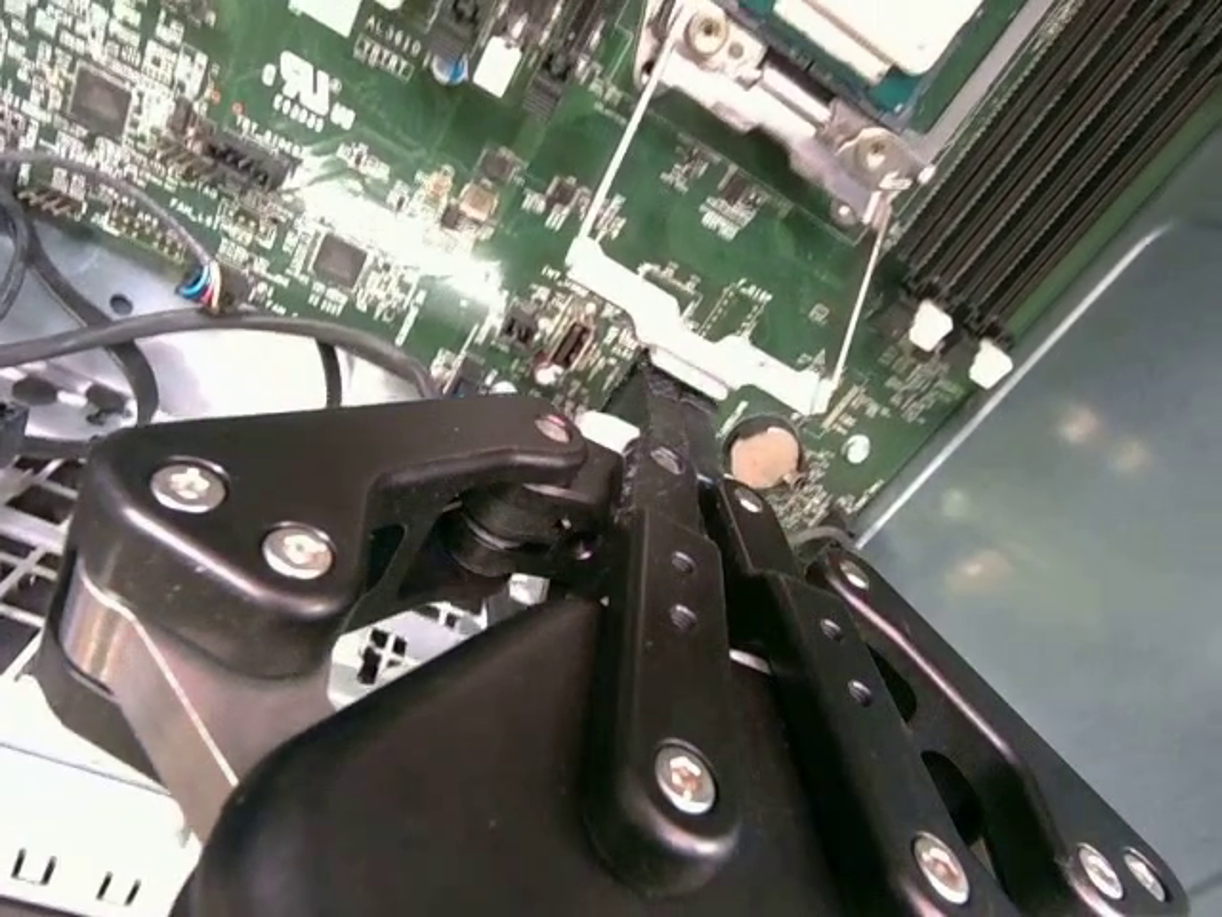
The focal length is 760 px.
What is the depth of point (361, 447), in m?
0.088
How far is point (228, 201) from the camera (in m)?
0.177
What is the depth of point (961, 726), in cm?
9.8
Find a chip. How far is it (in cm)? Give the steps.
Pixel: (100, 104)
Edge pixels: (92, 133), (108, 76)
Size in the image = sqrt((108 - 92)**2 + (133 - 76)**2) = 59 px
Real size ~ 1.3 cm
Distance = focal length * real size / size in the image = 760 * 1.3 / 59 = 16.7 cm
